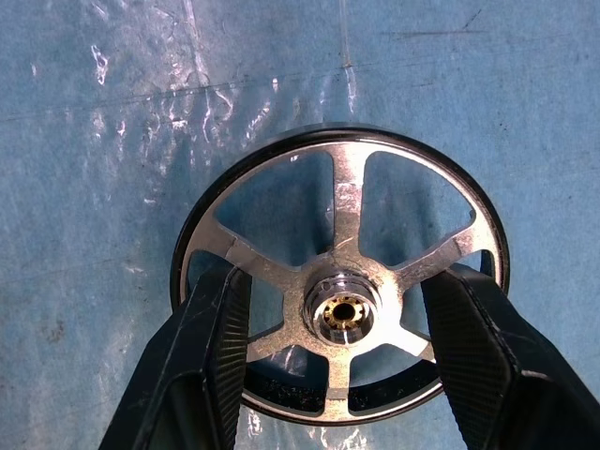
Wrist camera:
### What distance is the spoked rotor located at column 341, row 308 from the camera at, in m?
Looks like 0.093 meters.

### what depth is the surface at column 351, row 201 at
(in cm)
Estimated at 8.8 centimeters.

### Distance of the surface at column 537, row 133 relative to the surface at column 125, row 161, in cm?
They're about 13.4 centimeters apart.

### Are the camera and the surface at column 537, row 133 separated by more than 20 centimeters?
No.

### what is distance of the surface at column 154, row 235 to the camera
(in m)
Approximately 0.109 meters.

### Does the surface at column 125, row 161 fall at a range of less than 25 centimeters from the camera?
Yes.

